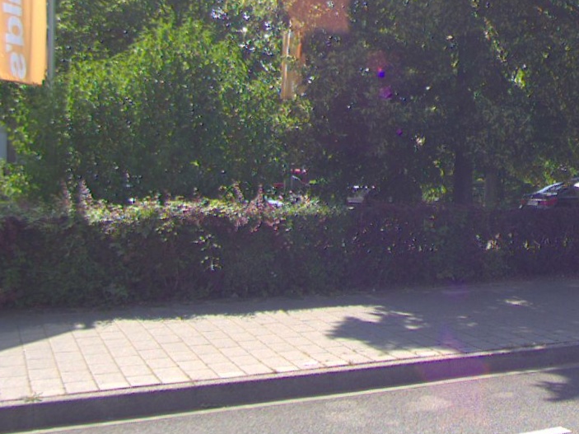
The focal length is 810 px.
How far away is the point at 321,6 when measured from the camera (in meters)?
11.7

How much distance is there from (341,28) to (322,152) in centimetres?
215

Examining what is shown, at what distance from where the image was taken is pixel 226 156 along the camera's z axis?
10439 mm

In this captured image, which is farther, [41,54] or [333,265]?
[41,54]

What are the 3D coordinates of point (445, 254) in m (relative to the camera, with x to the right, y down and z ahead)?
(1.93, 0.45, 9.85)

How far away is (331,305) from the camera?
8389mm

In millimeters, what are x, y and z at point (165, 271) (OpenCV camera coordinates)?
(-1247, 530, 8772)

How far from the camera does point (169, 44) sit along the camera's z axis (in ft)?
34.4

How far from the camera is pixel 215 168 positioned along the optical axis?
1033 cm

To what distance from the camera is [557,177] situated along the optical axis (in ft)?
51.9

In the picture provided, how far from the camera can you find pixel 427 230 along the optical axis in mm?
9661

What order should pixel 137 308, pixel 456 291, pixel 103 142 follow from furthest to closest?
pixel 103 142 → pixel 456 291 → pixel 137 308

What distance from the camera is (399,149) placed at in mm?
12365

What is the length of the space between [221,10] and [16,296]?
991cm

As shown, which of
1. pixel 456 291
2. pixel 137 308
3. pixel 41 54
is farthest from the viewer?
pixel 41 54

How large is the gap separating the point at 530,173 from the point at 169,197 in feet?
28.0

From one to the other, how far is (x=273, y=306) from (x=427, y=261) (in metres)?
2.52

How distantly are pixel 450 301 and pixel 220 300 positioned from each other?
2431 millimetres

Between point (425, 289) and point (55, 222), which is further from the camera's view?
point (425, 289)

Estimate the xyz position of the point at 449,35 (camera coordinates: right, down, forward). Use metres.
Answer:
(2.32, -2.54, 11.49)

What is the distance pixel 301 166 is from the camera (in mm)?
12195

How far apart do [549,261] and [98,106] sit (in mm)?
6094
